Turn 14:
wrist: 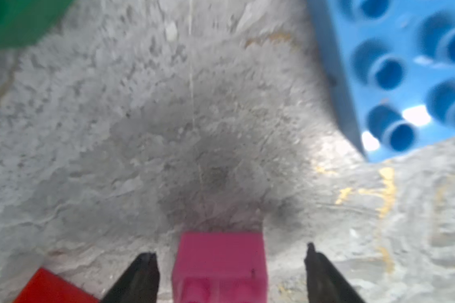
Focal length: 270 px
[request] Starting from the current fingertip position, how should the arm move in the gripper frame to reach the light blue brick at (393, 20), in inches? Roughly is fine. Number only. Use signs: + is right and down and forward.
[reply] (1, -3, 0)
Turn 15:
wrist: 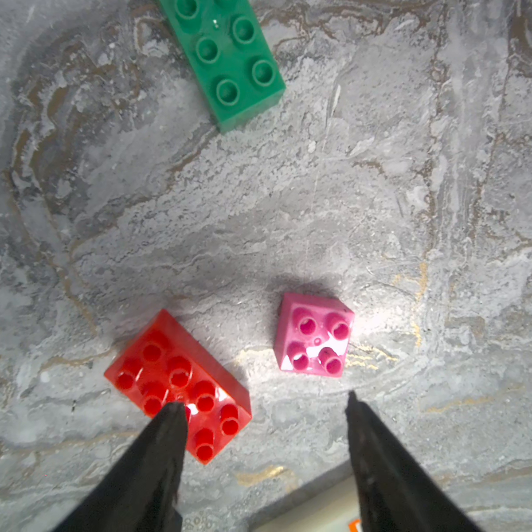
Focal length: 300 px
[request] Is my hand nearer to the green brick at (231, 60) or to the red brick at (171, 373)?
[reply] red brick
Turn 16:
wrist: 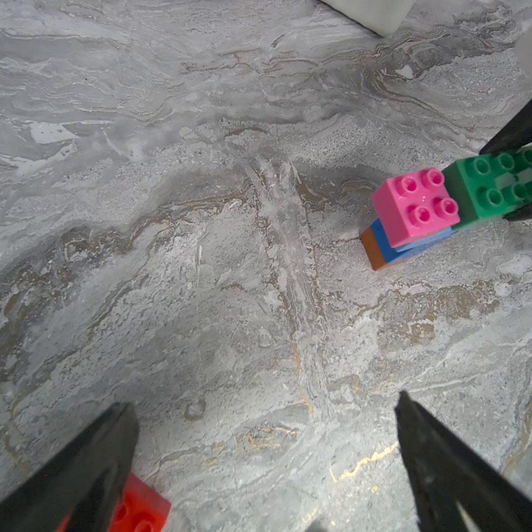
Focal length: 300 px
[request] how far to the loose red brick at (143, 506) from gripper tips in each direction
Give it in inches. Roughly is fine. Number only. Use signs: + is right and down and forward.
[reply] (-3, 4, 1)
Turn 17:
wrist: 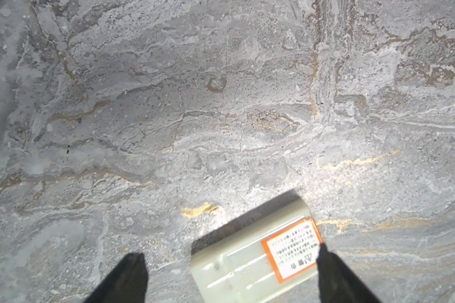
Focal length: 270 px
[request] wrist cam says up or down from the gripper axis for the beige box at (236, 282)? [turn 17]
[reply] down
